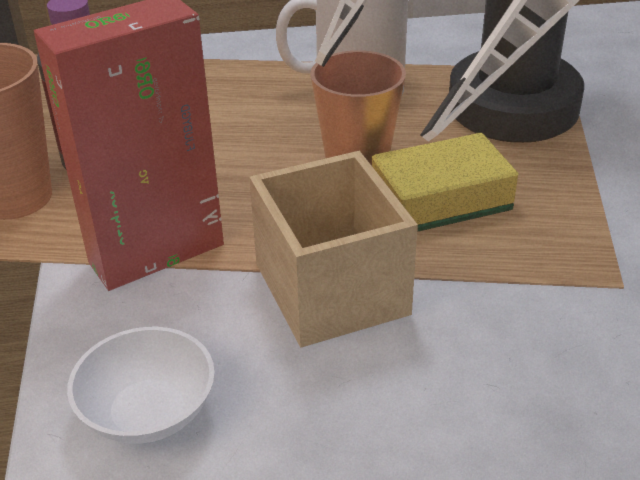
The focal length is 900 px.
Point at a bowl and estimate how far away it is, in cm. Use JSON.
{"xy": [141, 384], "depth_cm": 55.9}
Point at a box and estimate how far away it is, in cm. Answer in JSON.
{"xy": [135, 135], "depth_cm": 57.4}
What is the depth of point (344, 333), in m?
0.592
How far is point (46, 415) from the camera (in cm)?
54.7
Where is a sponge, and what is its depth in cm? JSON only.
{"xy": [449, 180], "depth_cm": 66.6}
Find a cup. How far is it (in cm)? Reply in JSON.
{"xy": [361, 112], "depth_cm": 68.3}
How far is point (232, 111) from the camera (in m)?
0.818
